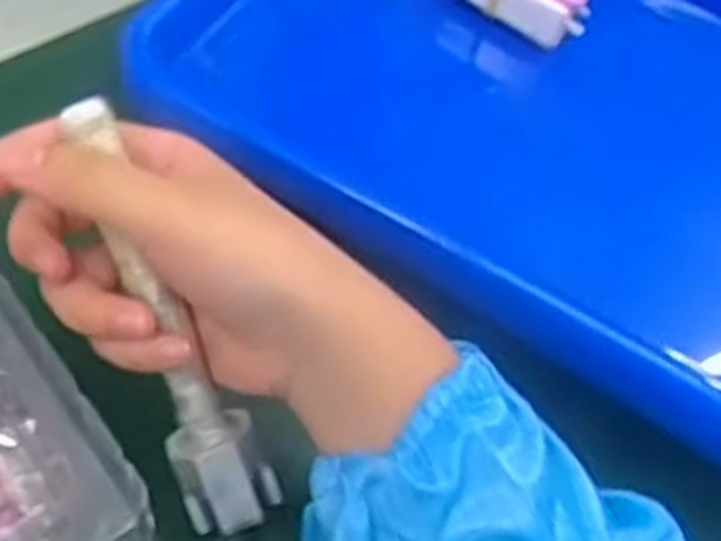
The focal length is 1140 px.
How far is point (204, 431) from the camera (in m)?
0.36
